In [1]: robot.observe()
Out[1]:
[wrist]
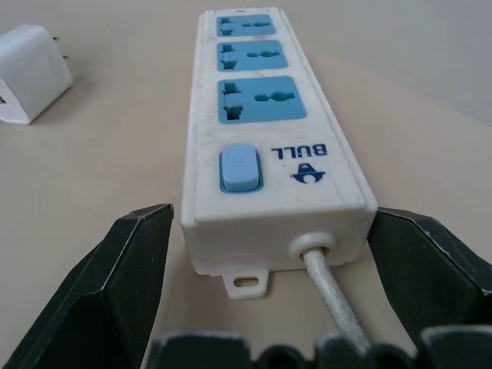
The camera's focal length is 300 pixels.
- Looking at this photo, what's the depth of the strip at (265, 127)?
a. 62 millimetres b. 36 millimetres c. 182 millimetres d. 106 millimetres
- d
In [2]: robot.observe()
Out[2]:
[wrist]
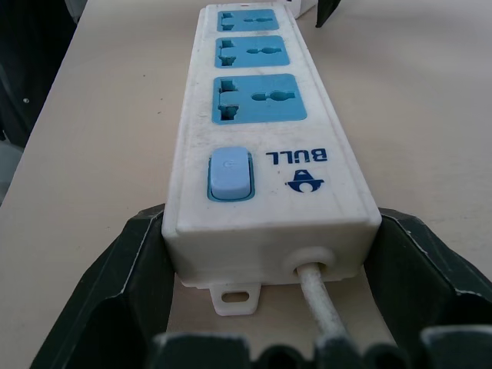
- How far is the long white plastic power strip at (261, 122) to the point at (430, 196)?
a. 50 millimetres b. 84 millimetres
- b
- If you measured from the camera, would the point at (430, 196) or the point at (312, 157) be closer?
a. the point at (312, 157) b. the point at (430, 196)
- a
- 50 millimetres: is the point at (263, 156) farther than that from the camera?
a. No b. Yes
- b
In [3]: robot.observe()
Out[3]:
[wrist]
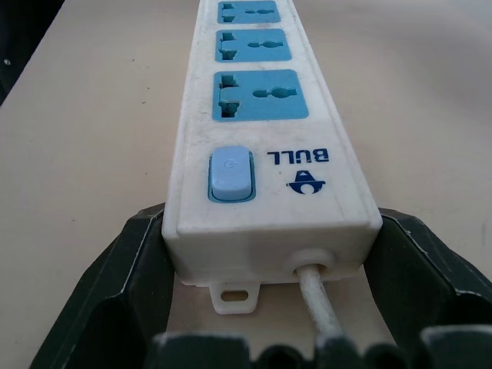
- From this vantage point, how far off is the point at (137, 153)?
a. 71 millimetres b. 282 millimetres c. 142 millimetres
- c
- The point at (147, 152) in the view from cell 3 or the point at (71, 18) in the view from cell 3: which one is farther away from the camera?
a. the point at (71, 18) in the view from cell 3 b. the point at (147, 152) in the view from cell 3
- a
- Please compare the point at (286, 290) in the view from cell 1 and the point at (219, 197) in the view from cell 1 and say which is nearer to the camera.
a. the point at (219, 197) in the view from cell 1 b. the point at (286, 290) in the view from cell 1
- a
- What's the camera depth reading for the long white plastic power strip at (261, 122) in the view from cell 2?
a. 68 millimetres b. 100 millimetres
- b
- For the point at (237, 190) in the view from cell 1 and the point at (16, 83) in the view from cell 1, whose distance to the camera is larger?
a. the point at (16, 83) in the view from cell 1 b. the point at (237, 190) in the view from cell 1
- a
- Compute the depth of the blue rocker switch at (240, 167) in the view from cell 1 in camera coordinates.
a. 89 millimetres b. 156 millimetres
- a
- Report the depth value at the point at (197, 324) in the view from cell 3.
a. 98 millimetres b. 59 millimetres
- a
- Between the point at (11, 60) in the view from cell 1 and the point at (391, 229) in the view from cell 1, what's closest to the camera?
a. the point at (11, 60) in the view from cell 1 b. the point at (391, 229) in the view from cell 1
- b
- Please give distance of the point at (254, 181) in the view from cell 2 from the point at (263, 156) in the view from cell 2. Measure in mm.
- 11 millimetres
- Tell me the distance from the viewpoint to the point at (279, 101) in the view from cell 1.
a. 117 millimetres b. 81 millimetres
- a
